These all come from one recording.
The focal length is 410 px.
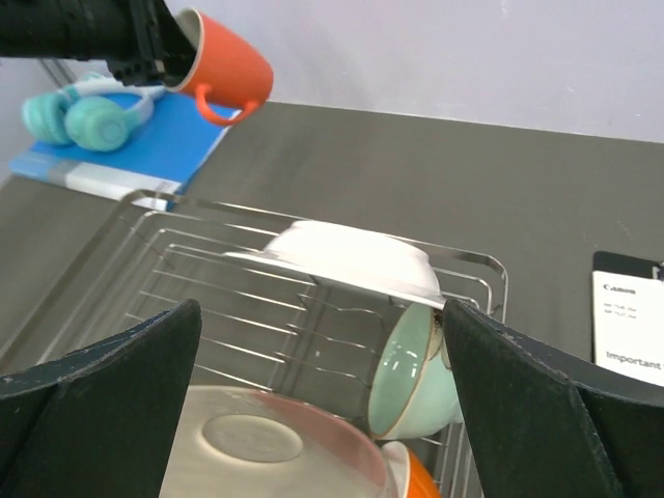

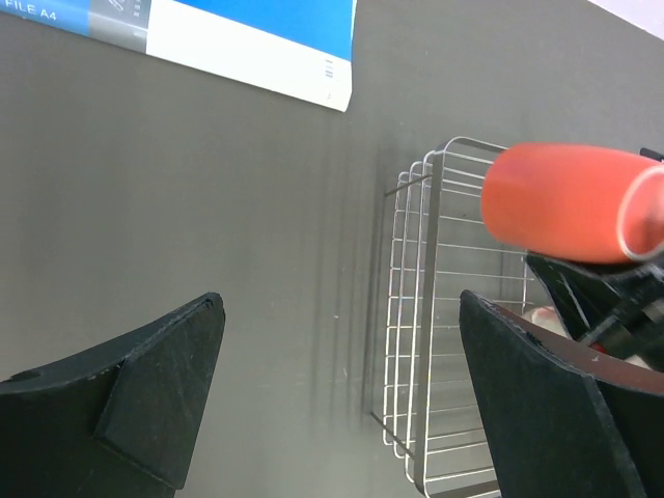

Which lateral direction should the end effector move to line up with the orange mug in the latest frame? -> right
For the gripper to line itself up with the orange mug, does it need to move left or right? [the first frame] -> left
